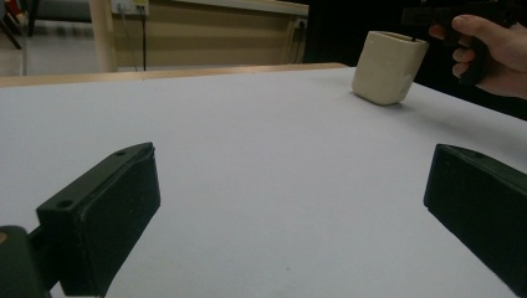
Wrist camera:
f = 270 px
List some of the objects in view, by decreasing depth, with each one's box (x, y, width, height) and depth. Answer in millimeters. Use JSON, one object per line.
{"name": "white power outlet", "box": [295, 16, 13, 13], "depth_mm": 1973}
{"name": "beige ceramic cup", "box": [352, 31, 77, 75], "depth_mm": 432}

